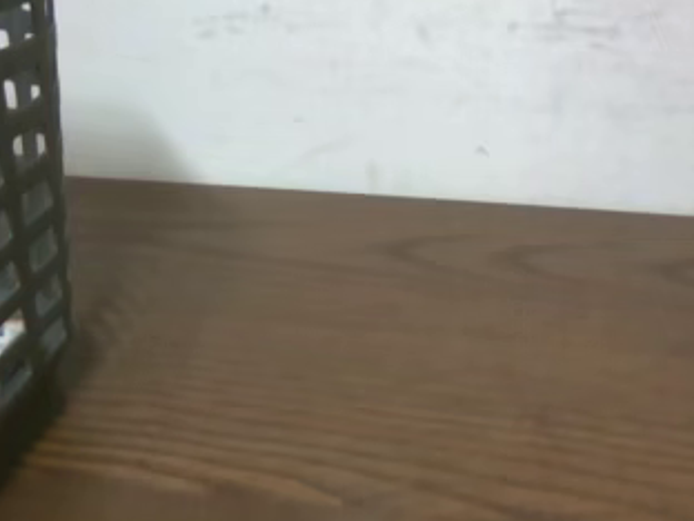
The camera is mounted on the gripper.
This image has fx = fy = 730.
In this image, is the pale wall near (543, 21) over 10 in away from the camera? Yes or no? Yes.
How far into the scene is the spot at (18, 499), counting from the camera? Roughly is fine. That's 13 in.
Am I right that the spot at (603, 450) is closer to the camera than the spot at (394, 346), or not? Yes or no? Yes.
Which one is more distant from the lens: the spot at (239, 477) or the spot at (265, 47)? The spot at (265, 47) sits farther back.
